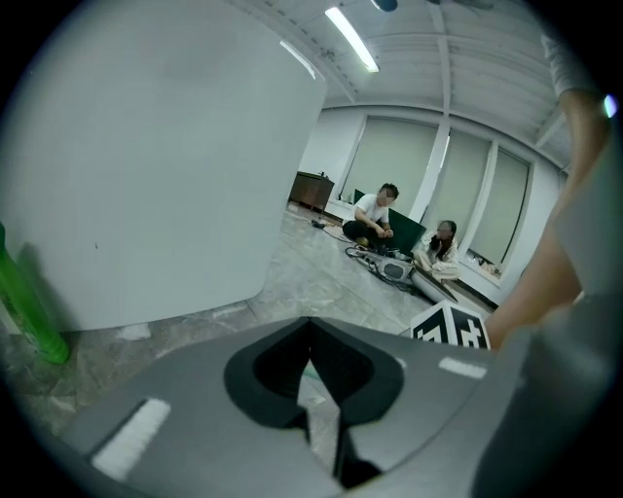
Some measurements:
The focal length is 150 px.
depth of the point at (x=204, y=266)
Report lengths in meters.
Somewhere near 0.252 meters.
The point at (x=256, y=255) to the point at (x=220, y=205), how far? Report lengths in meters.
Somewhere around 0.149 meters.
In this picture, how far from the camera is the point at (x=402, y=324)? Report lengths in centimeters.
The depth is 47.4 centimeters.
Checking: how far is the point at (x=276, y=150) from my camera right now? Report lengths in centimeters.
The depth is 24.4 centimeters.
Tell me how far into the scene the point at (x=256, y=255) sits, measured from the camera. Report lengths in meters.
0.341 meters.
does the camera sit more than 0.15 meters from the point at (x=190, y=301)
Yes
